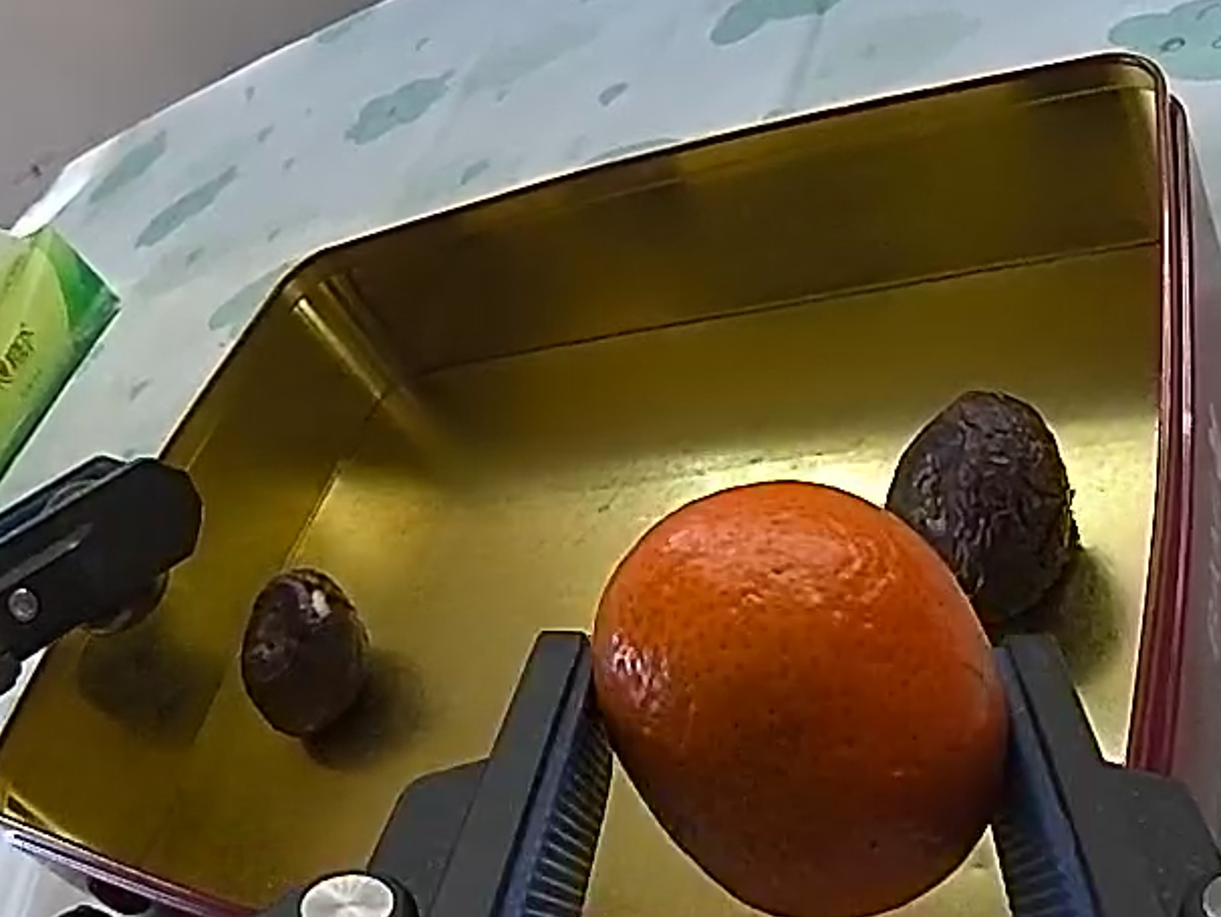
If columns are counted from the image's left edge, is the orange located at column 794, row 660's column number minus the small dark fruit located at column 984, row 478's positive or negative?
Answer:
negative
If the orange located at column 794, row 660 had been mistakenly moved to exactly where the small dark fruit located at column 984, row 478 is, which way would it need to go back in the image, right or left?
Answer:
left
